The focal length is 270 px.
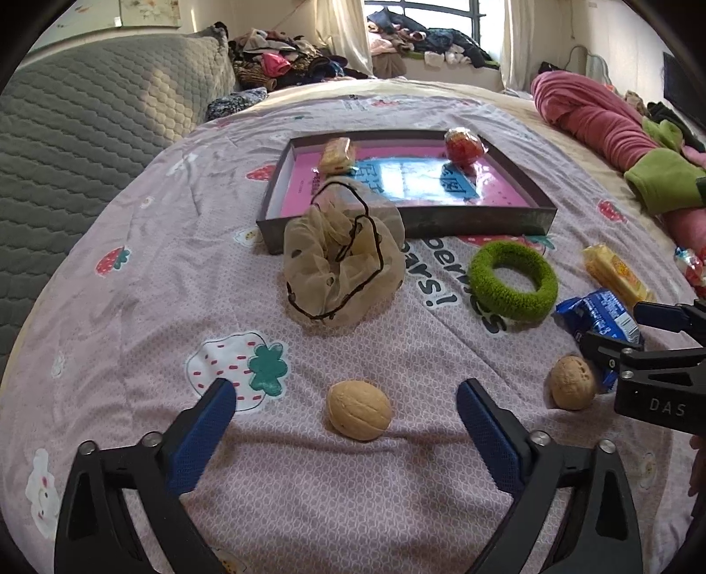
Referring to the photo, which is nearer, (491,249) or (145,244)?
(491,249)

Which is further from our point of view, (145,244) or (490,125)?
(490,125)

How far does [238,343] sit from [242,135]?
527 millimetres

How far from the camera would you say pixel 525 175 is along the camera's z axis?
0.849 ft

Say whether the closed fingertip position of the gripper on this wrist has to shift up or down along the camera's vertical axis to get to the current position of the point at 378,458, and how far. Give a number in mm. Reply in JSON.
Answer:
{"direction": "down", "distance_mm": 45}

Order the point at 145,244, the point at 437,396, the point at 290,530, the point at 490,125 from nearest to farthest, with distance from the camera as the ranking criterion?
the point at 290,530 → the point at 437,396 → the point at 145,244 → the point at 490,125

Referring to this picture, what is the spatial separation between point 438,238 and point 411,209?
0.04 m

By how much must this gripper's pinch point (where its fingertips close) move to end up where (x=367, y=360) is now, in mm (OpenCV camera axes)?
(11, 0, 31)

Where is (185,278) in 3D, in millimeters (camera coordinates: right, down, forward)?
(-151, -22, 220)

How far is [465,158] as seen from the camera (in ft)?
0.97

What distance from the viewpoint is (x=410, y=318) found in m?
0.18

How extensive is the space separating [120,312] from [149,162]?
68.1cm

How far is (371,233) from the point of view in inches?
6.99

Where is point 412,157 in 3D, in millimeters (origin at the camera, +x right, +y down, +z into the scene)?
(91, -207, 343)

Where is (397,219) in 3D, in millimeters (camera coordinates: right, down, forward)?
(37, -63, 199)

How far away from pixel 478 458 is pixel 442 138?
430 mm

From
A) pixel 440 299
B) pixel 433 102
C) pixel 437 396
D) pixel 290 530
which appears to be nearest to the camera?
pixel 290 530

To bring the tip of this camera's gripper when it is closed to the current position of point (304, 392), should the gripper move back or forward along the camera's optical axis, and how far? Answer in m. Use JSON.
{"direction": "forward", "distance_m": 0.020}

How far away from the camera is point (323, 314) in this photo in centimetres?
16.9

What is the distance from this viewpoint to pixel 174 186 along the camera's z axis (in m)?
0.37

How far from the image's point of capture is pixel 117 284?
0.732 feet

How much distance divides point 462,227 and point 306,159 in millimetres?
251

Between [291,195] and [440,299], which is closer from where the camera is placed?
[440,299]

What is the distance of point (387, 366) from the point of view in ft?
0.52

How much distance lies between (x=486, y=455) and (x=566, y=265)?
21.4cm

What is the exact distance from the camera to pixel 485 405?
3.49 inches

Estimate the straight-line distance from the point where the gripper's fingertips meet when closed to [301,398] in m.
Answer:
0.04
